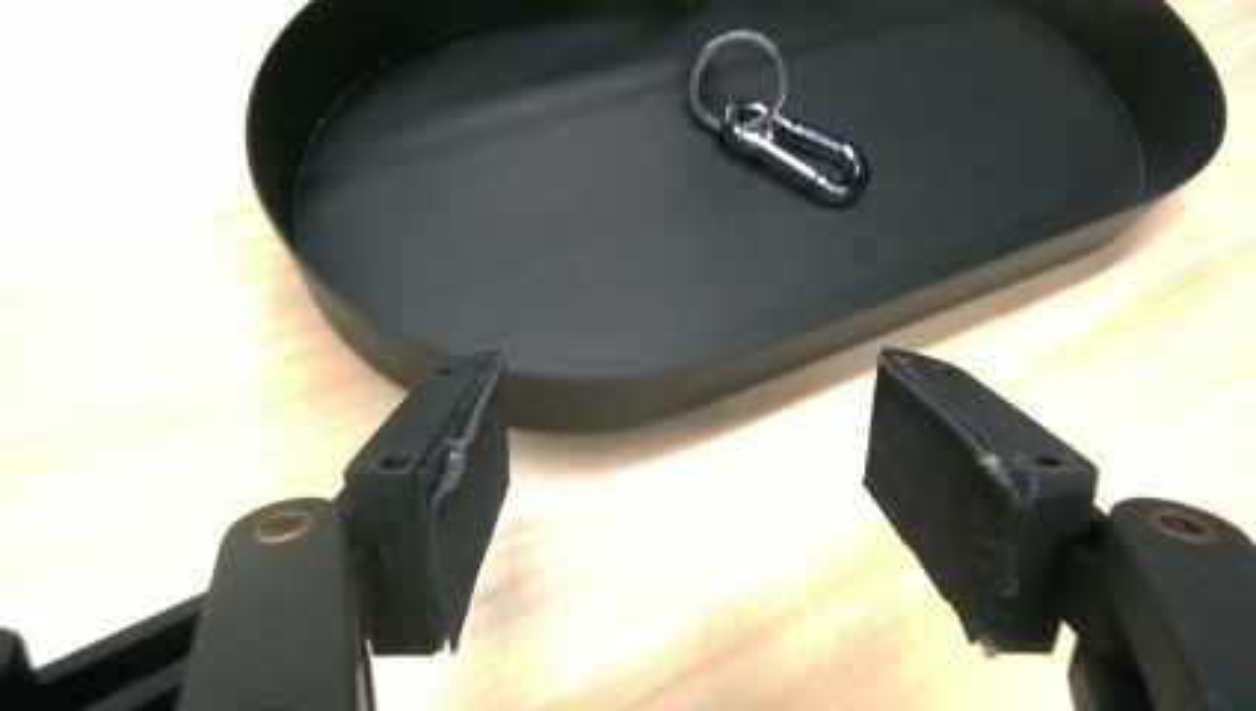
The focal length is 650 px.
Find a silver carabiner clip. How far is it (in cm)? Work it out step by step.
Pixel: (756, 128)
Edge pixels: (722, 117), (860, 185)
Size in the image = sqrt((860 - 722)^2 + (185 - 117)^2) = 154 px
Physical size: about 4.8 cm
Distance = focal length * physical size / size in the image = 650 * 4.8 / 154 = 20.3 cm
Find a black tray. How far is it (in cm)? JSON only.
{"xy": [508, 199], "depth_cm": 18.2}
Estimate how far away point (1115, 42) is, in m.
0.242
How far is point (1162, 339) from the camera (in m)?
0.191
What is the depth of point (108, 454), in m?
0.137
